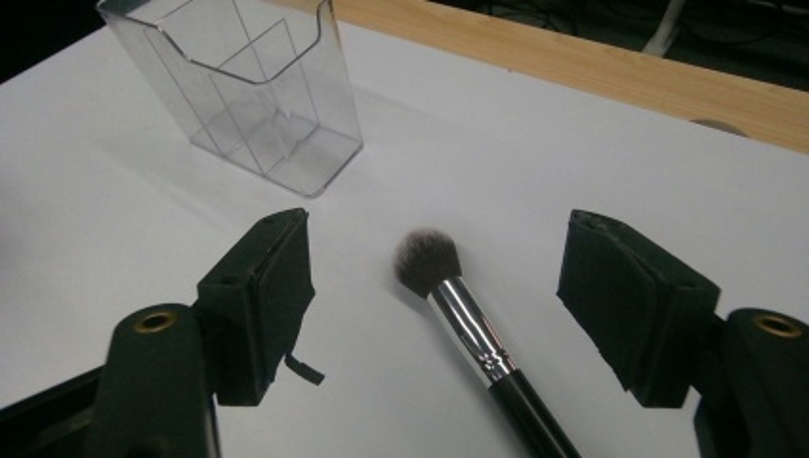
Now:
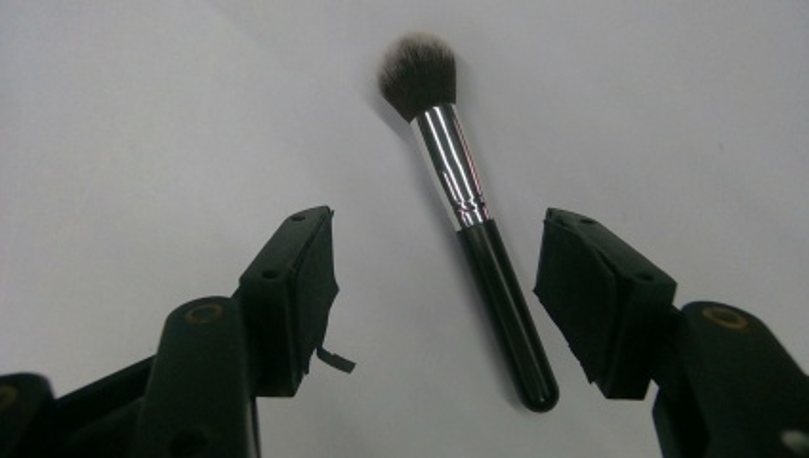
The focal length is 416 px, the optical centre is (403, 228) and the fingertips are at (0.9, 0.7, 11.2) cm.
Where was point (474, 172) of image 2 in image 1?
[492, 331]
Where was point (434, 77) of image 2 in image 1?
[439, 257]
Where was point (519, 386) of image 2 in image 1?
out of view
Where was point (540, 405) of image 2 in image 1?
out of view
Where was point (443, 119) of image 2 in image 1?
[454, 289]
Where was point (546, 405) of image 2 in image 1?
out of view
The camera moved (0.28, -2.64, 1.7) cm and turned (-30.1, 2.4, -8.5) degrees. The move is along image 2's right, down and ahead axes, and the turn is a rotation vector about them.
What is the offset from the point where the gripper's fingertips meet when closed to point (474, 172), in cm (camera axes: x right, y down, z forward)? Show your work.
In image 1: (492, 331)
Lens distortion: small
Corrected for the turn = (492, 331) rotated by (30.1, -2.4, 8.5) degrees = (474, 119)
Disparity in y = 119 - 172 = -53 px
Pixels from centre = 119 - 228 = -109 px
Depth = (focal length * move down - pixels from centre * move ahead) / disparity = (416 * (-2.64) - (-109) * 1.7) / (-53) = (-1098.24 - (-185.3)) / (-53) = -912.94 / (-53) = 17.2 cm
Right of the camera = (x - centre x) * depth / focal length = (474 - 403) * 17.2 / 416 = 2.9 cm
Down from the camera = (y - centre y) * depth / focal length = (172 - 228) * 17.2 / 416 = -2.3 cm
Offset = (right, down, depth) - fingertips = (2.9, -2.3, 17.2) - (0.9, 0.7, 11.2) = (2.0, -3.0, 6.0) cm
Between the fingers? no
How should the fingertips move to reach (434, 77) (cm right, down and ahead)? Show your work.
In image 1: (439, 257)
Lens distortion: small
Corrected for the turn = (439, 257) rotated by (30.1, -2.4, 8.5) degrees = (437, 30)
Disparity in y = 30 - 77 = -47 px
Pixels from centre = 30 - 228 = -198 px
Depth = (focal length * move down - pixels from centre * move ahead) / disparity = (416 * (-2.64) - (-198) * 1.7) / (-47) = (-1098.24 - (-336.6)) / (-47) = -761.64 / (-47) = 16.2 cm
Right of the camera = (x - centre x) * depth / focal length = (434 - 403) * 16.2 / 416 = 1.2 cm
Down from the camera = (y - centre y) * depth / focal length = (77 - 228) * 16.2 / 416 = -5.9 cm
Offset = (right, down, depth) - fingertips = (1.2, -5.9, 16.2) - (0.9, 0.7, 11.2) = (0.3, -6.6, 5.0) cm
Between the fingers? no
